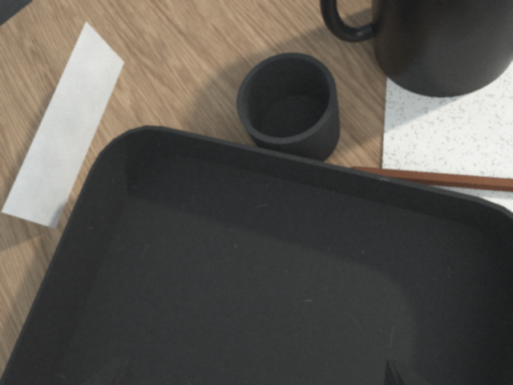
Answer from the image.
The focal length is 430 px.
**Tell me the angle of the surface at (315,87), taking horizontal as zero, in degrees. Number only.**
89

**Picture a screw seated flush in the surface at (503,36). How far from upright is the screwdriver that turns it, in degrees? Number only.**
88

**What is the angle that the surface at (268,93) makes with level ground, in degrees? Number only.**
89

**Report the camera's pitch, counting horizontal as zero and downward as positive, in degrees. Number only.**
68

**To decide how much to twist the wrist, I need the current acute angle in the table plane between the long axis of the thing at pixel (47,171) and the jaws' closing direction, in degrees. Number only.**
73

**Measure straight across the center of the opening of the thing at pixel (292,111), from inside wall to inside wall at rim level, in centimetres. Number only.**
5.2

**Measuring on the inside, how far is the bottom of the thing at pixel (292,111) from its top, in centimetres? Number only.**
4.3

